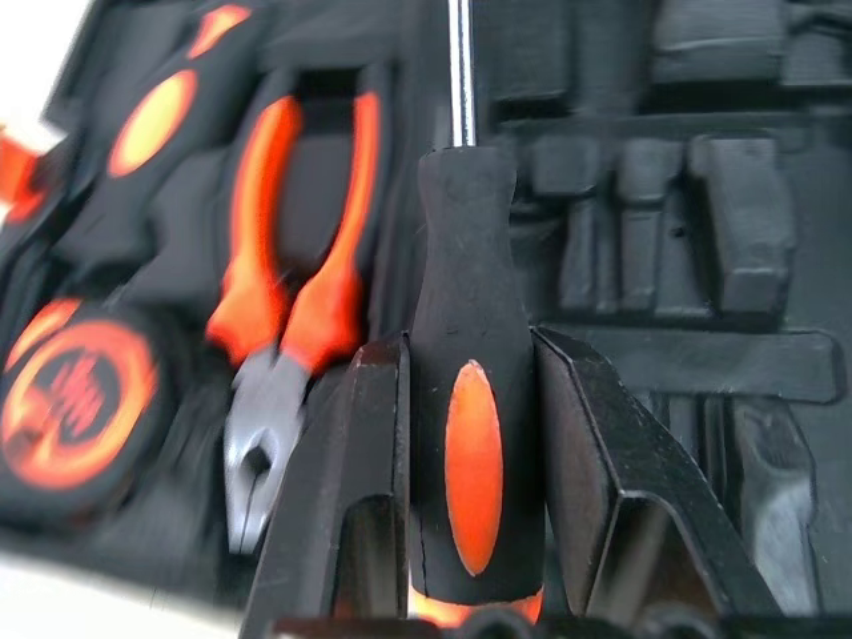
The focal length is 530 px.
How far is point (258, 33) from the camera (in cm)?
18.3
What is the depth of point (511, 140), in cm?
16.1
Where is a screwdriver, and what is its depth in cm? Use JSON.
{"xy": [469, 441], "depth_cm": 7.9}
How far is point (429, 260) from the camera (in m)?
0.092
